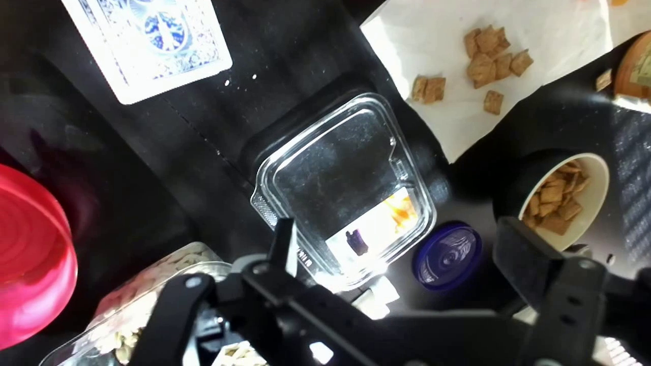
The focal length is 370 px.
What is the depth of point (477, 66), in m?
0.32
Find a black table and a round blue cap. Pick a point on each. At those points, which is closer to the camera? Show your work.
Black table: at (167, 178), depth ≈ 26.3 cm
Round blue cap: at (447, 256), depth ≈ 42.4 cm
Compare the depths: 26.3 < 42.4
Closer: black table
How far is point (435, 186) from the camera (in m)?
0.37
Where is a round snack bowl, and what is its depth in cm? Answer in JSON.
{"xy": [596, 188], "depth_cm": 37.3}
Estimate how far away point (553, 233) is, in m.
0.40
